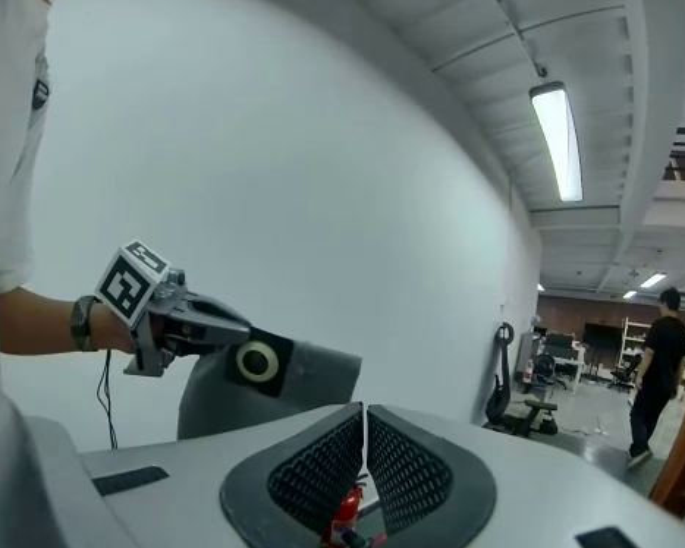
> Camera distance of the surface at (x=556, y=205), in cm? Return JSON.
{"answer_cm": 182.8}
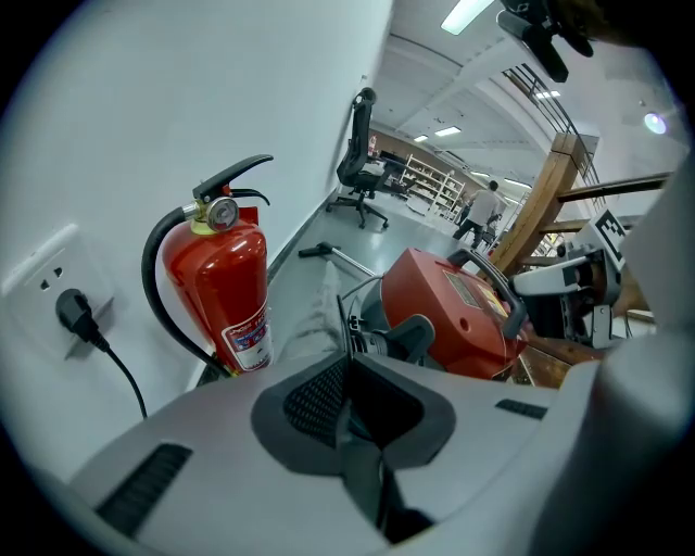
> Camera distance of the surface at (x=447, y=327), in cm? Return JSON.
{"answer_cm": 12.2}
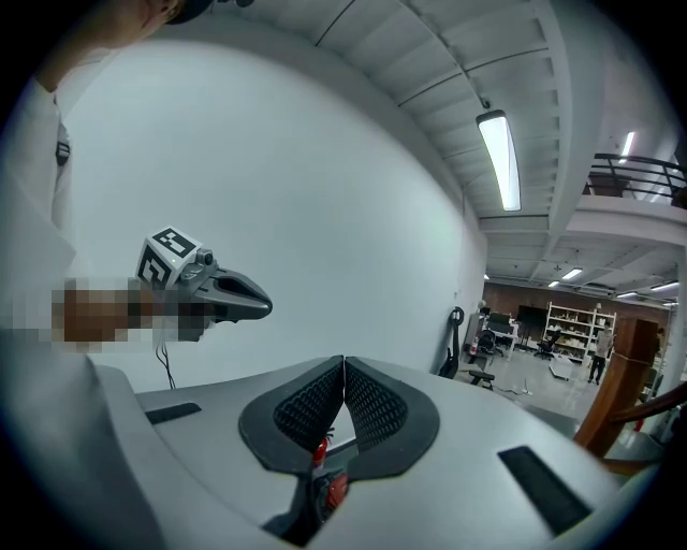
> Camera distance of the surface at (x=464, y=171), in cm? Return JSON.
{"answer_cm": 129.3}
